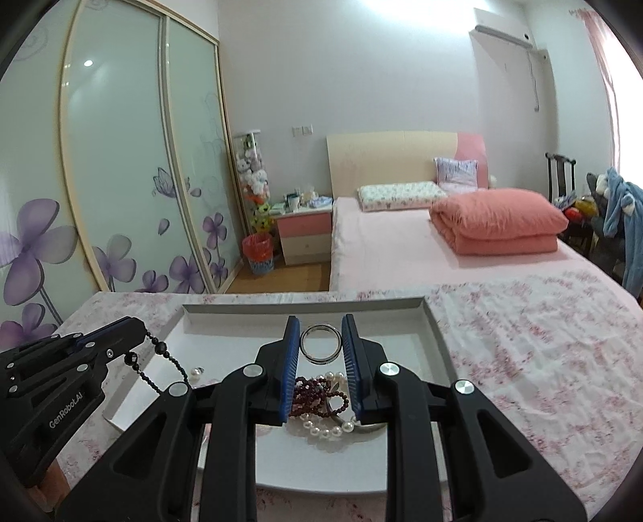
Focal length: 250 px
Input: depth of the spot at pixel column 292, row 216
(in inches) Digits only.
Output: 75.5
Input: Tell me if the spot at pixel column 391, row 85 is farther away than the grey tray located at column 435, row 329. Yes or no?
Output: Yes
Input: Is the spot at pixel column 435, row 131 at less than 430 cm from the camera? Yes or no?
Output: Yes
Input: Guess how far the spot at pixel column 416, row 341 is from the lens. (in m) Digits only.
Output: 0.250
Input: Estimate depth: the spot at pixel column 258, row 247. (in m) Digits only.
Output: 1.940
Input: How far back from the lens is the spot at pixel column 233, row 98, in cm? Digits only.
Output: 181.4
